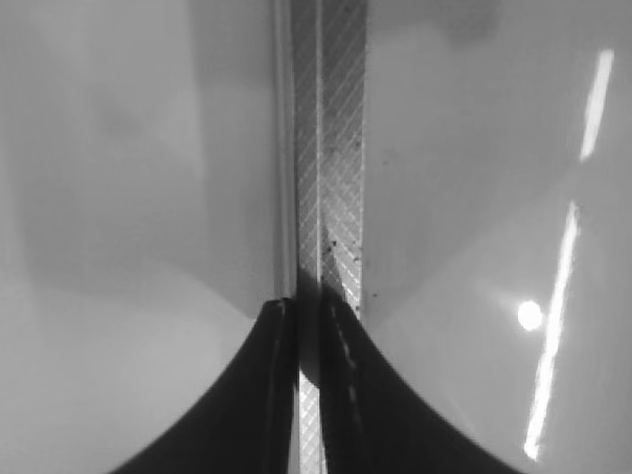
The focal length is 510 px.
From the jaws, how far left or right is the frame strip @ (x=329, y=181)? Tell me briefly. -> Roughly 0.4 cm to the right for the frame strip @ (x=329, y=181).
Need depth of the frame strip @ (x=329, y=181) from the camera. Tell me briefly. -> The frame strip @ (x=329, y=181) sits about 10.8 cm away.
